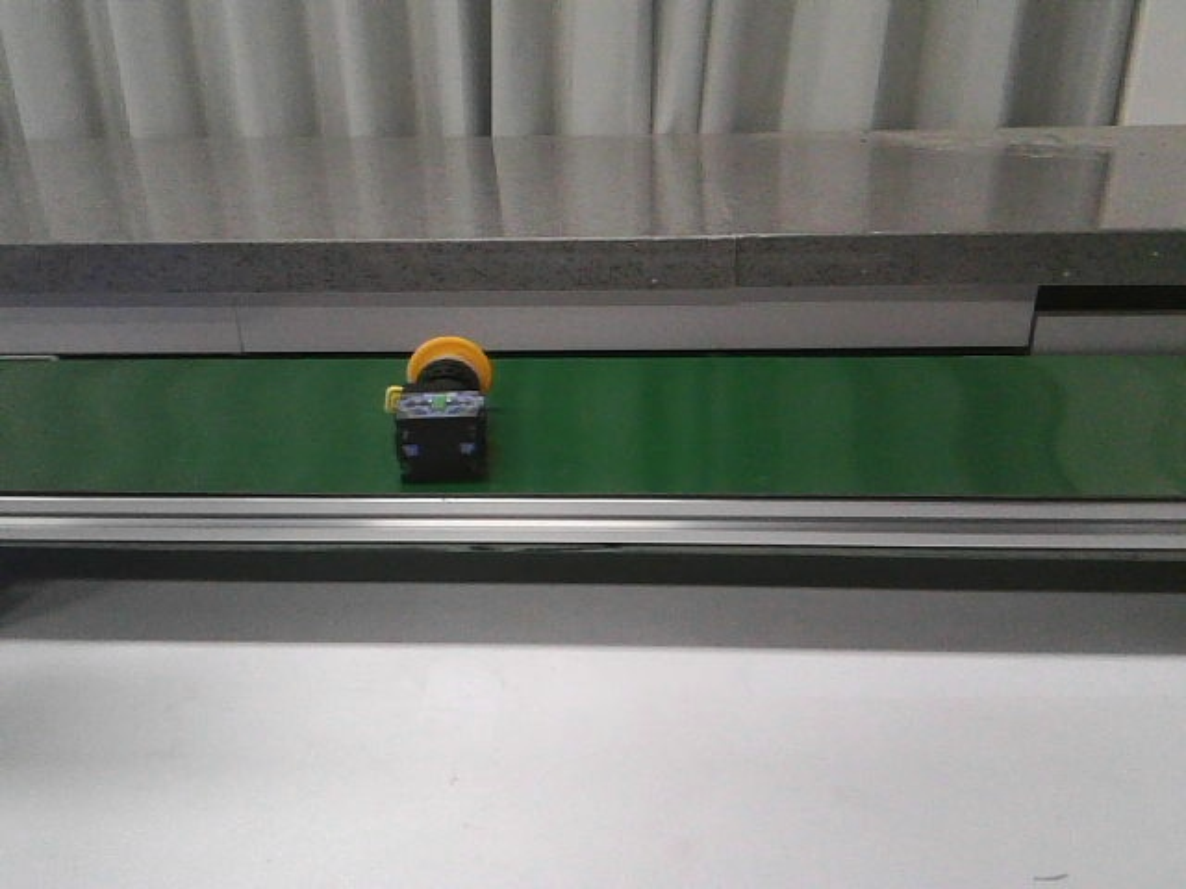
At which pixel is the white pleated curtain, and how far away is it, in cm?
(71, 69), 127.2 cm
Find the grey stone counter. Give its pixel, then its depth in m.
(668, 243), 0.643 m
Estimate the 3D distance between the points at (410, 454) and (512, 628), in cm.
8.7
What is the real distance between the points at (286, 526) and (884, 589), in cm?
26.0
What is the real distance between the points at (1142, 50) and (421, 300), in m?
1.020
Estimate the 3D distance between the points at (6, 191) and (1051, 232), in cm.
140.5
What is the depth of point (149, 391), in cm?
45.7
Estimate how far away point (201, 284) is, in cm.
67.2
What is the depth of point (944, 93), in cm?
123.0
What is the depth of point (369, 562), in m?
0.437
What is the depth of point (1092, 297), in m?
0.694
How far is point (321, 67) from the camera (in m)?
1.291
